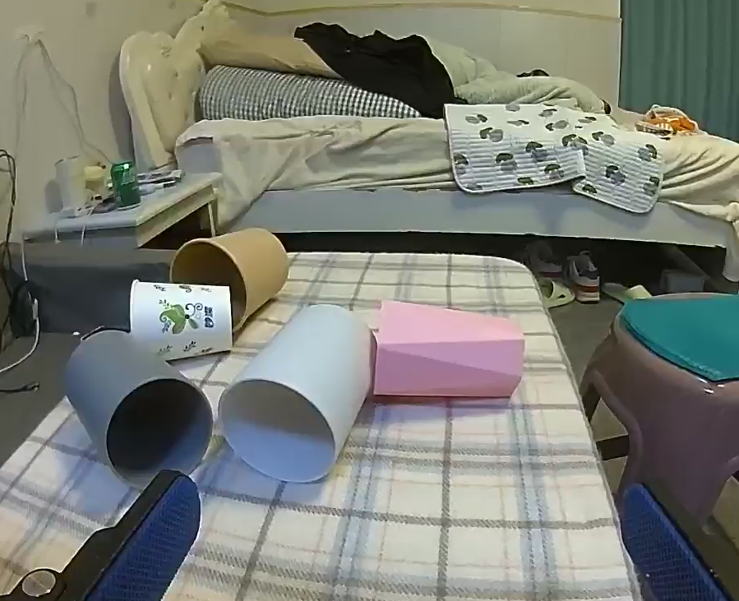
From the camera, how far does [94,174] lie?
128.1cm

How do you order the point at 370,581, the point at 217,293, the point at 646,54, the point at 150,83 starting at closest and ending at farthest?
the point at 370,581 → the point at 217,293 → the point at 150,83 → the point at 646,54

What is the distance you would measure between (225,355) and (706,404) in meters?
0.455

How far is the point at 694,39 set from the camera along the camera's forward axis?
2.354 meters

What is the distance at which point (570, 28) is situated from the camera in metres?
2.480

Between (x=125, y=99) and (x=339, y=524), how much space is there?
5.279 ft

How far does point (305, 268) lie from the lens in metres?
0.589

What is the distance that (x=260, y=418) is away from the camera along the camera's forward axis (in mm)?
286

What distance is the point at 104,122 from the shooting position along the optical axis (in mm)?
1405

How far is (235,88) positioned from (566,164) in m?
1.158

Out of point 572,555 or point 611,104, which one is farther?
point 611,104

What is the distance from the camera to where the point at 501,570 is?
21.1 cm

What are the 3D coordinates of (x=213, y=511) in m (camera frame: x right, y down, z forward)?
(-0.089, 0.116, 0.256)

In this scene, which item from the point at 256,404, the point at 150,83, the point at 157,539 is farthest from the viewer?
the point at 150,83

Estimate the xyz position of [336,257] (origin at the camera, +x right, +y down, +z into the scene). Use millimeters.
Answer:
(-40, -52, 619)

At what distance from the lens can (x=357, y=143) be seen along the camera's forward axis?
4.892 feet

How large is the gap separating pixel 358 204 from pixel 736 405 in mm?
1250

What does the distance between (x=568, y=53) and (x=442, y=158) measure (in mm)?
1730

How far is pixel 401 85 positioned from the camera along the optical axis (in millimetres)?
1601

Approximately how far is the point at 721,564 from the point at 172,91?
185.8 centimetres

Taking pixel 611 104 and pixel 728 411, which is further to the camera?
pixel 611 104

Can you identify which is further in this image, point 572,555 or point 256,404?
point 256,404

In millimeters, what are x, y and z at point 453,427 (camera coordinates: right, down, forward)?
(53, 81, 316)
